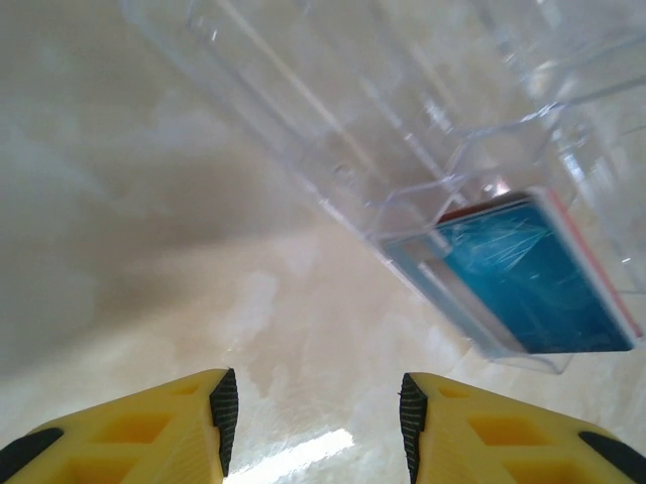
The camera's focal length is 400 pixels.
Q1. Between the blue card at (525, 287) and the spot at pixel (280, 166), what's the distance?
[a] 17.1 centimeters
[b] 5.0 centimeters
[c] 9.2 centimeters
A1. [c]

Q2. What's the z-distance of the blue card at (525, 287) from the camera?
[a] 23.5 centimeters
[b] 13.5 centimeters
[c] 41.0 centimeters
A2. [b]

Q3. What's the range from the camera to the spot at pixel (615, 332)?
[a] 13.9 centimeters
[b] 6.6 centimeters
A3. [a]

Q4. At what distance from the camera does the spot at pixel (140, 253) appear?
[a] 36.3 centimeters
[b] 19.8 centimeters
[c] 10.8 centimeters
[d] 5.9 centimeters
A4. [c]

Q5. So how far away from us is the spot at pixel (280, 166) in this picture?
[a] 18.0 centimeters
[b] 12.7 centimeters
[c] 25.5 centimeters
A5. [b]

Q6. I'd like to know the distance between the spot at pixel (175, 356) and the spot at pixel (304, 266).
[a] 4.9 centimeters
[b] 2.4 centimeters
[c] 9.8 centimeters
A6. [a]

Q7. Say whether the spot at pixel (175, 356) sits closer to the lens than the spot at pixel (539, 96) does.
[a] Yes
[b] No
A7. [a]

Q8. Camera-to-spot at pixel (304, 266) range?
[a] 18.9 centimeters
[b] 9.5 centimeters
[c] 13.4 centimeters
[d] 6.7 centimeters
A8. [c]

